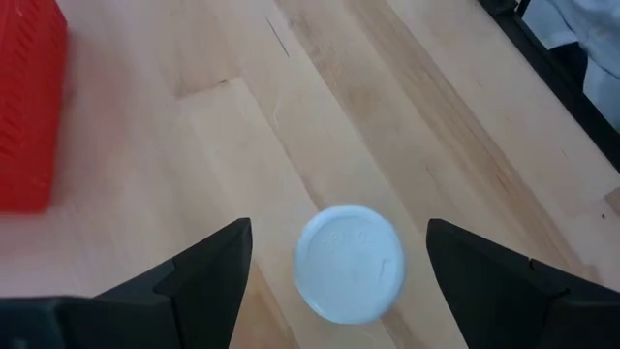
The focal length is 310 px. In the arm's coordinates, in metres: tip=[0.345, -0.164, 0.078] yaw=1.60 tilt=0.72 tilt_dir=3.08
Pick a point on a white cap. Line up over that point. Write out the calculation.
White cap: pixel (350, 256)
Where the gripper would land: (341, 233)
Gap right in the image ~ 0.003 m
Gap up in the image ~ -0.008 m
Image right, in the arm's axes = (cos(yaw), sin(yaw)) = (cos(1.60), sin(1.60)) = (-0.029, 1.000)
Image up, in the arm's axes = (-sin(yaw), cos(yaw)) = (-1.000, -0.029)
Move = gap right * image right + gap up * image up = 0.003 * (-0.029, 1.000) + (-0.008) * (-1.000, -0.029) = (0.008, 0.003) m
Goal = tip + move = (0.345, -0.164) + (0.008, 0.003) = (0.353, -0.161) m
Distance to move = sqrt(0.008**2 + 0.003**2) = 0.009 m
Lined up before moving (within 0.02 m)? 0.009 < 0.02, so yes
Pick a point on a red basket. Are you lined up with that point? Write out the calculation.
Red basket: pixel (33, 23)
Where the gripper would land: (341, 233)
Gap right in the image ~ -0.152 m
Gap up in the image ~ 0.110 m
Image right, in the arm's axes = (cos(yaw), sin(yaw)) = (cos(1.60), sin(1.60)) = (-0.029, 1.000)
Image up, in the arm's axes = (-sin(yaw), cos(yaw)) = (-1.000, -0.029)
Move = gap right * image right + gap up * image up = -0.152 * (-0.029, 1.000) + 0.110 * (-1.000, -0.029) = (-0.106, -0.155) m
Goal = tip + move = (0.345, -0.164) + (-0.106, -0.155) = (0.239, -0.319) m
Distance to move = sqrt((-0.106)**2 + (-0.155)**2) = 0.188 m
Lined up (within 0.02 m)? 0.188 >= 0.02, so no
